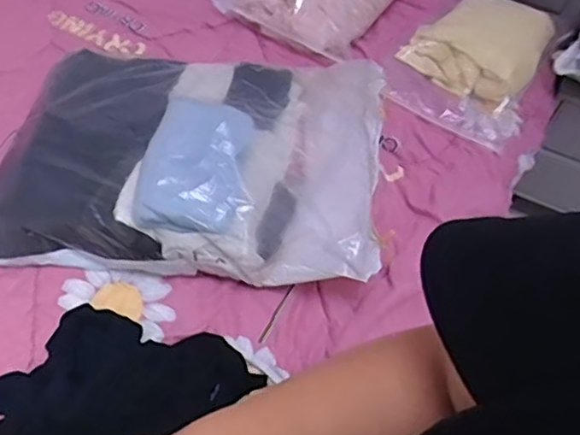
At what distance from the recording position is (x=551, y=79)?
1.249 metres

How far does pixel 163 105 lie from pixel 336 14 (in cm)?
42.7

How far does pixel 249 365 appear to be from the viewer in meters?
0.918

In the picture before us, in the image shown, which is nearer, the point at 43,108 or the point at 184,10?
the point at 43,108

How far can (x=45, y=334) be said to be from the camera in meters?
0.900

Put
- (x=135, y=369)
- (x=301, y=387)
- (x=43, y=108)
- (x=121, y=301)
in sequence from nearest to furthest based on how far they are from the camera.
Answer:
(x=301, y=387)
(x=135, y=369)
(x=121, y=301)
(x=43, y=108)

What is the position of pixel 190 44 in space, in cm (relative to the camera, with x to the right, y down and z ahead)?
(-20.8, -36.3, 128.4)

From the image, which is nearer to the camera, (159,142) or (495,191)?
(159,142)

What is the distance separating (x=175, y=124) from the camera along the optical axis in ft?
3.170

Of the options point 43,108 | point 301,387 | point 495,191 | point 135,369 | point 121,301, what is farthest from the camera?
point 495,191

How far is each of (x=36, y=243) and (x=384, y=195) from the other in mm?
580

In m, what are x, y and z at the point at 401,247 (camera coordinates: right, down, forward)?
(0.170, 0.045, 1.033)

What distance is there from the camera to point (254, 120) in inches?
38.48

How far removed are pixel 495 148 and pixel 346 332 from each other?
449mm

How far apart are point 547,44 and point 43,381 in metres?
1.105

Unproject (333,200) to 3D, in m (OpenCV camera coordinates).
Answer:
(0.057, -0.025, 0.889)

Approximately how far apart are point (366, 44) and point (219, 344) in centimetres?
69.6

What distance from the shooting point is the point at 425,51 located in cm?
122.2

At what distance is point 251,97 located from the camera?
3.285 ft

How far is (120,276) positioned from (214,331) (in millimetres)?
176

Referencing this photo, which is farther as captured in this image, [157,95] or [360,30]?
[360,30]

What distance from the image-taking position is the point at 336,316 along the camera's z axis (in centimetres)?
96.7

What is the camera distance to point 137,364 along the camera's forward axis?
859 millimetres
